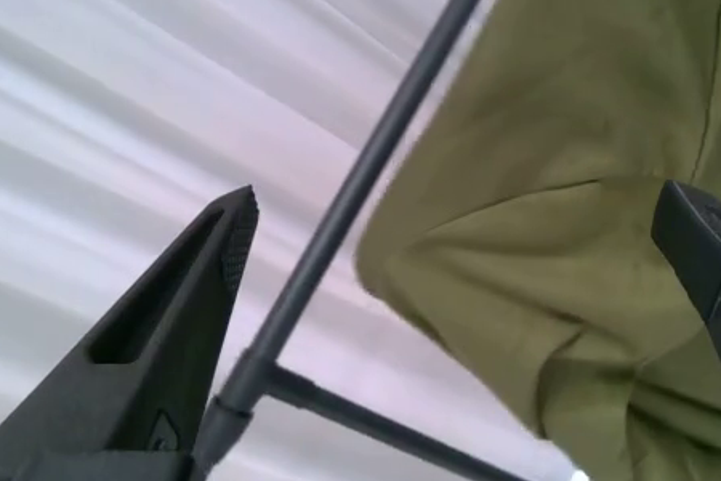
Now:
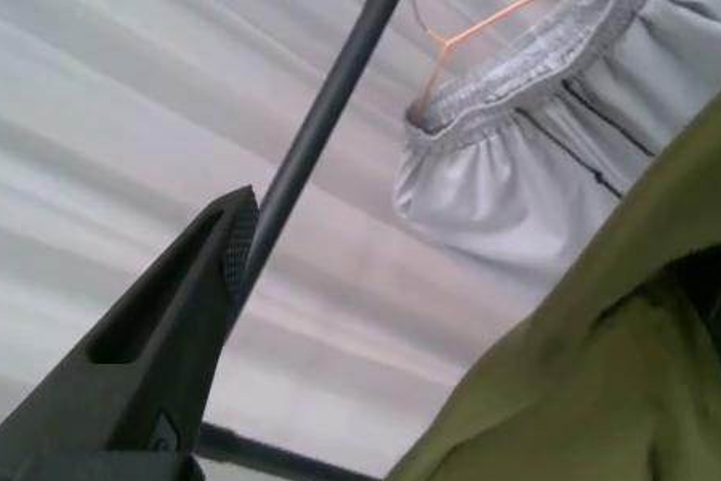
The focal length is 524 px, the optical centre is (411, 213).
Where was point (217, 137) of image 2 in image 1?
[293, 112]
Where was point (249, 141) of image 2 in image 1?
[323, 118]
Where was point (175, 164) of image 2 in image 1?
[254, 136]
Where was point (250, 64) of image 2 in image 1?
[328, 44]
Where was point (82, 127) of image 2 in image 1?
[174, 98]
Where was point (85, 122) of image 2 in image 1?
[177, 94]
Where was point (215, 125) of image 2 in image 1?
[293, 101]
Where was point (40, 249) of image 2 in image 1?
[133, 209]
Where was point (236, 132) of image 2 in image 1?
[311, 108]
